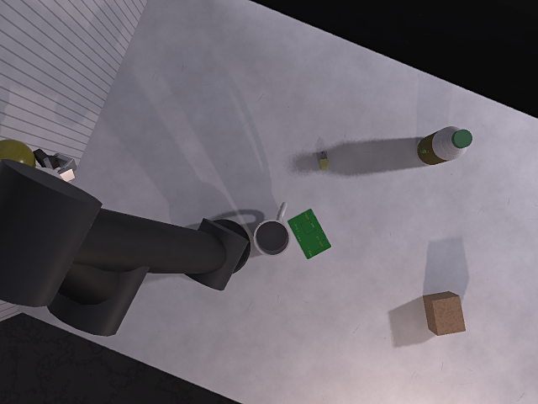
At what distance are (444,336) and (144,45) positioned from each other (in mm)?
823

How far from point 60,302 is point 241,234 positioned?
490 millimetres

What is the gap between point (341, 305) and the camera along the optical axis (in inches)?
41.40

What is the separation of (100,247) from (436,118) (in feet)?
2.57

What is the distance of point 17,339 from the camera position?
1.93m

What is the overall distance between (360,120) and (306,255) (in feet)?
0.94

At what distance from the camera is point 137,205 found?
1.05m

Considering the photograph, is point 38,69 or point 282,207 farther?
point 282,207

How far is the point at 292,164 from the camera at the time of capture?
1.06m

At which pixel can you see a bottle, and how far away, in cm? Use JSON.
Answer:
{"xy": [443, 146], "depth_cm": 91.3}

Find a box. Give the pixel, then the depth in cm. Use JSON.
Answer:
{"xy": [444, 313], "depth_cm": 99.2}

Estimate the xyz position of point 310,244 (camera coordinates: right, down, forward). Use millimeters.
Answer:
(82, 84, 1053)

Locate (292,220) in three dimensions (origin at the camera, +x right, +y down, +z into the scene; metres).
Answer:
(0.046, 0.037, 1.054)

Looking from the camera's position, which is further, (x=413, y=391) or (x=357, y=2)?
(x=357, y=2)

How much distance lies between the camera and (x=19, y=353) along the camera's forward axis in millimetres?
1929

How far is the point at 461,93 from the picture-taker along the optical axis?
105.9 cm

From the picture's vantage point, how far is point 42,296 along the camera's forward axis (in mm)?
411

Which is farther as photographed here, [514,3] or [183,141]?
[514,3]

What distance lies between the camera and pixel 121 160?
1.06 meters
